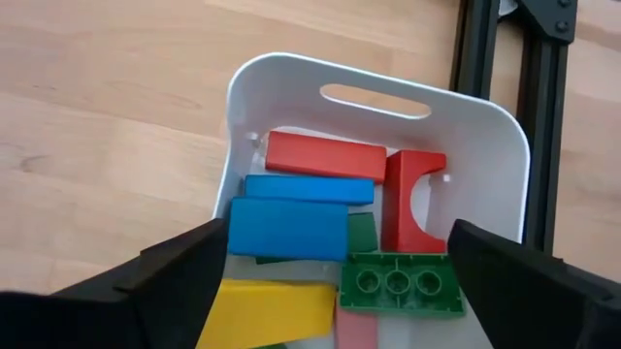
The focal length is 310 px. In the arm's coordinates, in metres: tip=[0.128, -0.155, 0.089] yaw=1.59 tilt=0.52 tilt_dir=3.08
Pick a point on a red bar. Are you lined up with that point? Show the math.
Red bar: pixel (301, 154)
Spot straight below the gripper: (327, 227)
Error right in the image ≈ -0.014 m
Error up in the image ≈ 0.045 m
Image right, in the arm's axes = (cos(yaw), sin(yaw)) = (cos(1.59), sin(1.59)) = (-0.019, 1.000)
Image up, in the arm's axes = (-sin(yaw), cos(yaw)) = (-1.000, -0.019)
Move = error right × image right + error up × image up = -0.014 × (-0.019, 1.000) + 0.045 × (-1.000, -0.019) = (-0.045, -0.015) m
Goal = tip + move = (0.128, -0.155) + (-0.045, -0.015) = (0.083, -0.170) m
Distance to move = √((-0.045)² + (-0.015)²) = 0.047 m
Lined up (within 0.02 m)? 0.047 ≥ 0.02, so no
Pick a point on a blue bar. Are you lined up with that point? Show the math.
Blue bar: pixel (317, 189)
Spot straight below the gripper: (327, 227)
Error right in the image ≈ -0.004 m
Error up in the image ≈ 0.022 m
Image right, in the arm's axes = (cos(yaw), sin(yaw)) = (cos(1.59), sin(1.59)) = (-0.019, 1.000)
Image up, in the arm's axes = (-sin(yaw), cos(yaw)) = (-1.000, -0.019)
Move = error right × image right + error up × image up = -0.004 × (-0.019, 1.000) + 0.022 × (-1.000, -0.019) = (-0.022, -0.004) m
Goal = tip + move = (0.128, -0.155) + (-0.022, -0.004) = (0.106, -0.159) m
Distance to move = √((-0.022)² + (-0.004)²) = 0.022 m
Lined up (within 0.02 m)? 0.022 ≥ 0.02, so no
